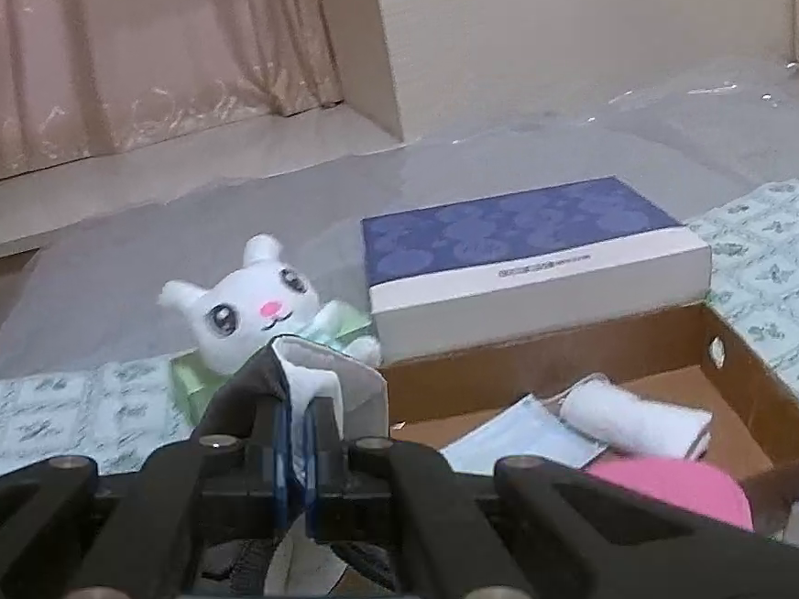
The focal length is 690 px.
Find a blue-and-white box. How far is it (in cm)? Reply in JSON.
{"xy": [537, 261], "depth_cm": 66.2}
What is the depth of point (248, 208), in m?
1.21
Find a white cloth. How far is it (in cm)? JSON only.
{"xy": [639, 426], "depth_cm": 45.0}
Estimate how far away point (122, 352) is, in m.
0.77
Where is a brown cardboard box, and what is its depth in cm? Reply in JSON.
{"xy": [771, 442], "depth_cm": 39.3}
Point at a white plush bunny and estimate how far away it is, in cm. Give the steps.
Pixel: (262, 302)
Opposite edges: (210, 369), (315, 291)
Apparent size = √((315 - 210)² + (369 - 291)²) = 131 px
Actual size ≈ 11.5 cm
Distance from the camera = focal length × actual size / apparent size = 690 × 11.5 / 131 = 60.6 cm
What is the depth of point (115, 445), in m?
0.60
